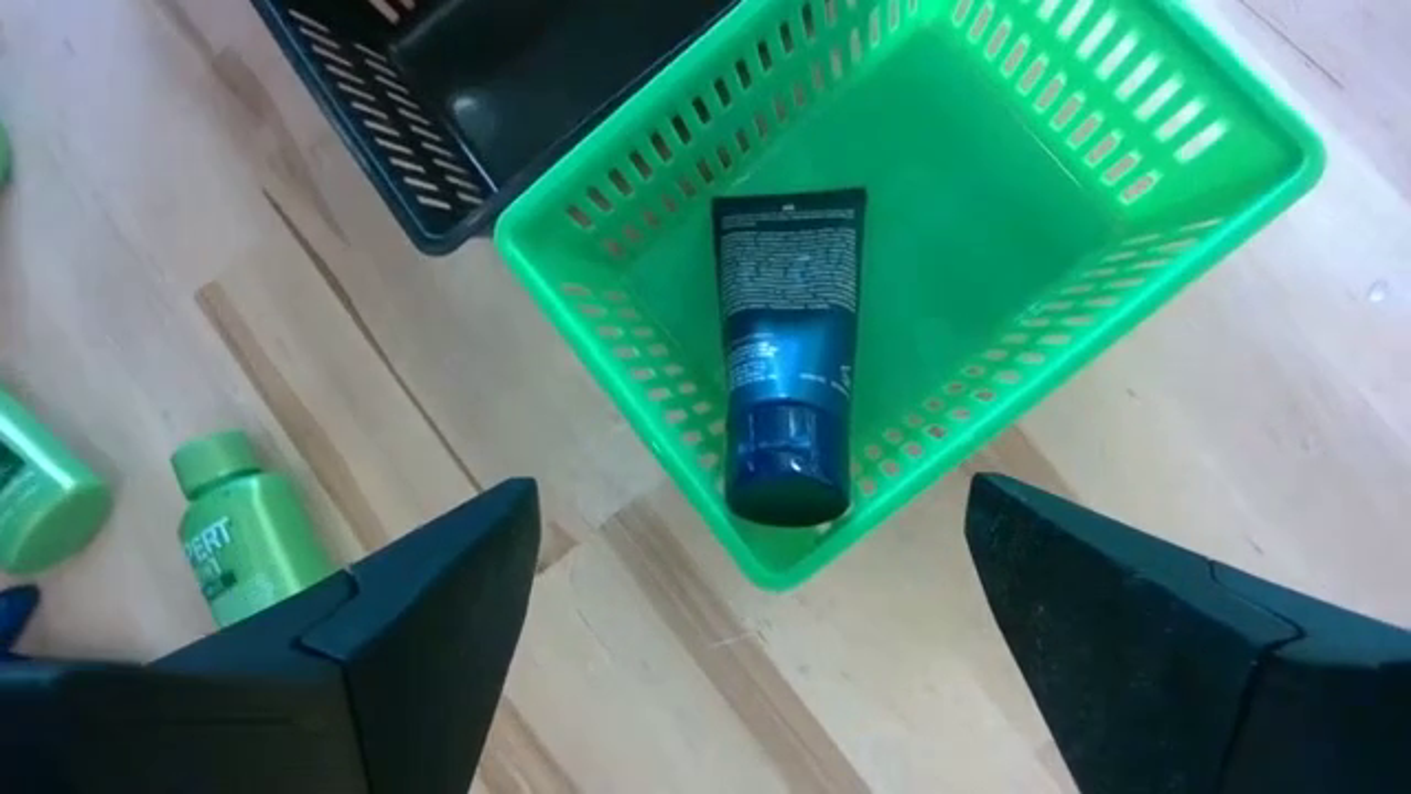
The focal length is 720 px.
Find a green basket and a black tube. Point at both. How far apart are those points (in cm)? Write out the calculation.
Green basket: pixel (1149, 199), depth ≈ 18.7 cm
Black tube: pixel (785, 351), depth ≈ 17.2 cm
Gap across the image ≈ 10.6 cm
Depth gap = 18.7 − 17.2 = 1.5 cm
Total distance = √(gap across the image² + depth gap²) = √(10.6² + 1.5²) = 10.7 cm
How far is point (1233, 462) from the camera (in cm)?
19.7
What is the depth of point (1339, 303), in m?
0.195
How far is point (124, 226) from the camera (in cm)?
25.8
